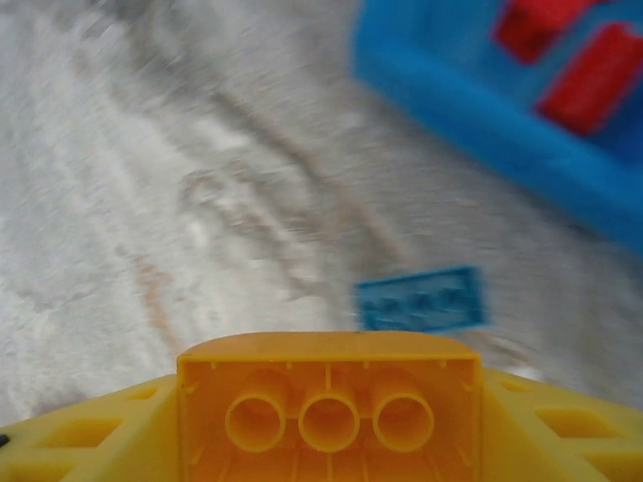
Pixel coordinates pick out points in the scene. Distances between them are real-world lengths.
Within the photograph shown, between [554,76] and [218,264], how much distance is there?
0.761 ft

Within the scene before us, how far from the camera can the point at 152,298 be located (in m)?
0.23

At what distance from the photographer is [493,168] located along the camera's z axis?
0.21 m

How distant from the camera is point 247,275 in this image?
0.746ft

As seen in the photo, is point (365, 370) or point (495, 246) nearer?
point (365, 370)

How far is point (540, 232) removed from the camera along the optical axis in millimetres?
222

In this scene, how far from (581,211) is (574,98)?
0.224 feet

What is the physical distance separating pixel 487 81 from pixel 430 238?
0.10 meters

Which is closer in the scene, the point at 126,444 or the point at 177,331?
the point at 126,444

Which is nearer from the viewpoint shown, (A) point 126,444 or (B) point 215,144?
(A) point 126,444

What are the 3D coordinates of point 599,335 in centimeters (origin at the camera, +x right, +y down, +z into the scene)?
(14.9, 5.1, 20.9)

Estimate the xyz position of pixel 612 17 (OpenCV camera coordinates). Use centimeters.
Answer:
(17.9, -13.9, 24.1)

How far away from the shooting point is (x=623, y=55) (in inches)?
8.44

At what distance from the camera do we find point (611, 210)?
175 millimetres

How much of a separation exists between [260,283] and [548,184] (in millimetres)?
159

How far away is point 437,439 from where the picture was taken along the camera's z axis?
8.1cm

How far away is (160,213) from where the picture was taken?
238mm

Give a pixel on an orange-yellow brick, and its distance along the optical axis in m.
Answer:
(327, 387), 0.078 m
